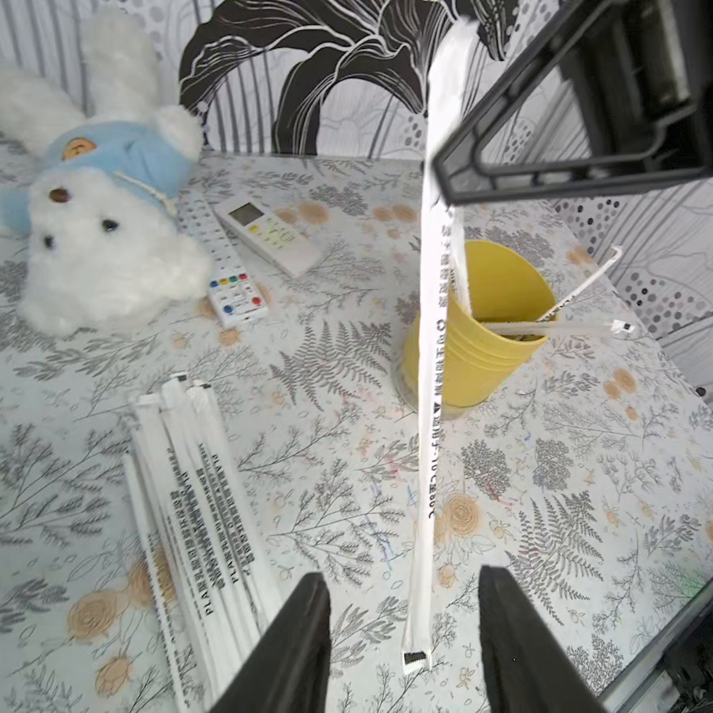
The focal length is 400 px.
the plush bear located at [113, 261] vert. offset from the gripper axis, wrist cam: 8 mm up.
the plush bear distance along gripper axis: 258 mm.
lateral move to align with the yellow cup: 112 mm right.
the plush bear side relative to gripper (left/right): Left.
gripper advance to level with the yellow cup: 333 mm.
